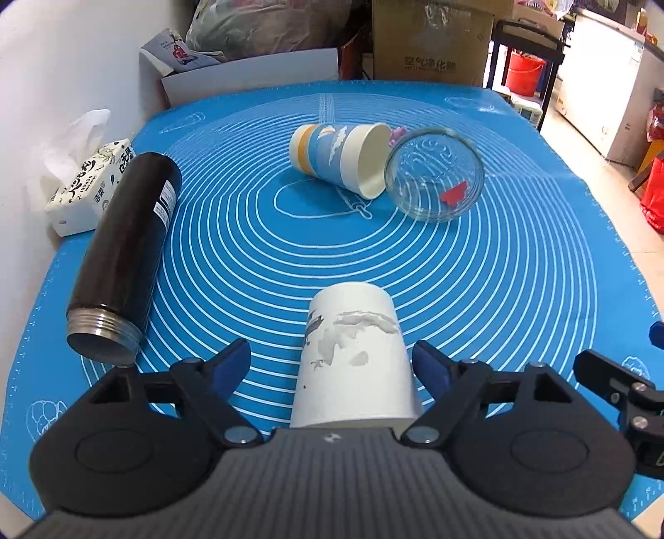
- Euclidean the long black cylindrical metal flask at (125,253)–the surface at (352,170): 189 mm.
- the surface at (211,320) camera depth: 215 mm.
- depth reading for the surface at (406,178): 266 mm.
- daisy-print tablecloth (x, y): Can't see any daisy-print tablecloth.
